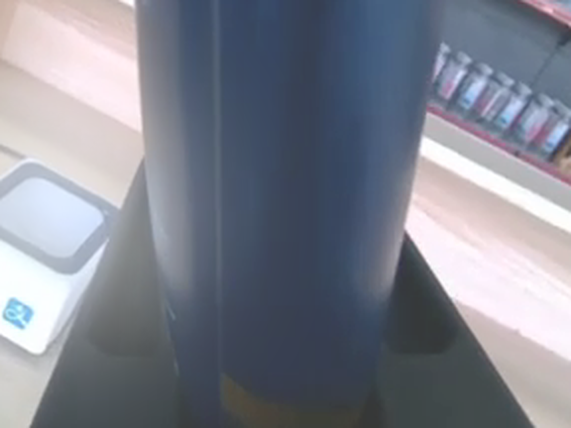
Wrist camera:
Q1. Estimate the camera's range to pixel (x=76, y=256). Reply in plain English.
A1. Close to 15.5 inches.

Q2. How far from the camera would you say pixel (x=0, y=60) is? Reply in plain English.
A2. Around 28.7 inches.

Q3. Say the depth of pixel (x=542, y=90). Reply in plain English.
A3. 90.3 inches or so.

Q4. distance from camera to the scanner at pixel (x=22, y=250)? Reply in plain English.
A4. Roughly 14.8 inches from the viewpoint.

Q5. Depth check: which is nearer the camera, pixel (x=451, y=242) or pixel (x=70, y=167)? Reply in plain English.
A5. Closer: pixel (x=70, y=167)

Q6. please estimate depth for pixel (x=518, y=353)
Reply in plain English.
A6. About 29.4 inches.

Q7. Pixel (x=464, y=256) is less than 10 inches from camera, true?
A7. nope

